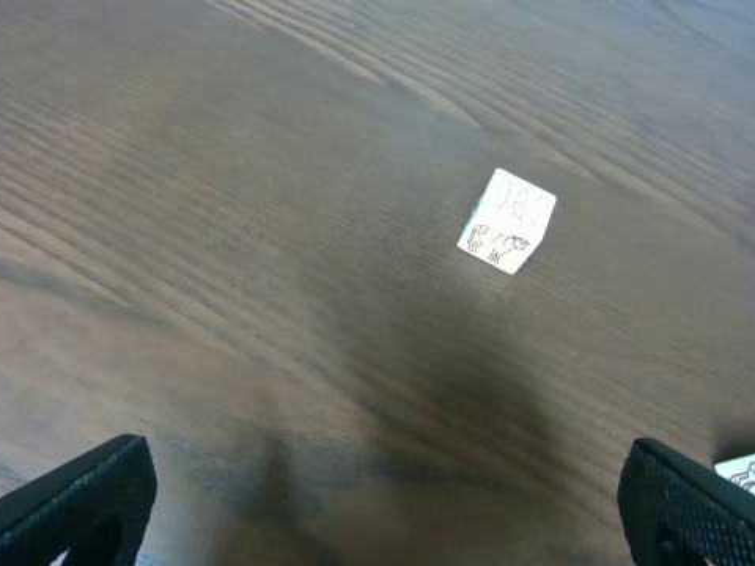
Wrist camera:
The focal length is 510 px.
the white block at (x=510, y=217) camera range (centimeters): 21.8
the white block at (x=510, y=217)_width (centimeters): 3.1
